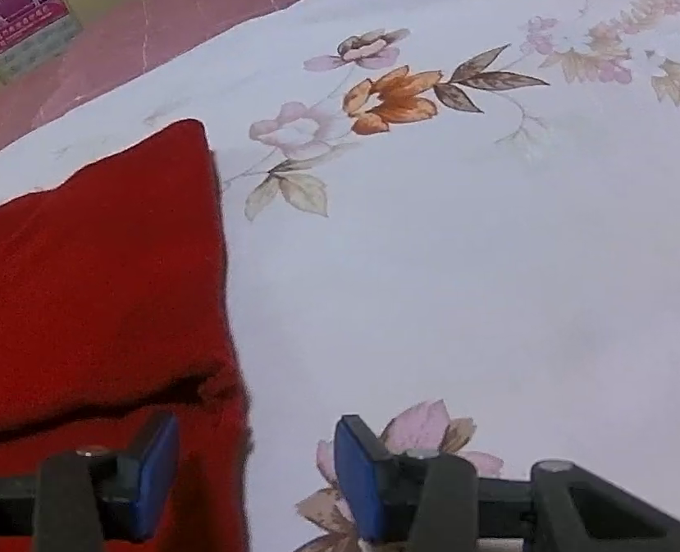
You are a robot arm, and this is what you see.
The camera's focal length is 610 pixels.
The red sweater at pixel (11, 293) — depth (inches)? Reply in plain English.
10.0 inches.
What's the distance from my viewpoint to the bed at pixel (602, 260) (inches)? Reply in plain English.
The bed at pixel (602, 260) sits about 7.5 inches away.
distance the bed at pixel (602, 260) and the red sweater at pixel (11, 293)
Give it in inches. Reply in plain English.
The distance is about 9.6 inches.
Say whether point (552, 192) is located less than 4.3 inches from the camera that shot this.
No
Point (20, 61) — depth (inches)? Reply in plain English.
Somewhere near 90.0 inches.
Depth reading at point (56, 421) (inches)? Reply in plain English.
I'd estimate 7.7 inches.
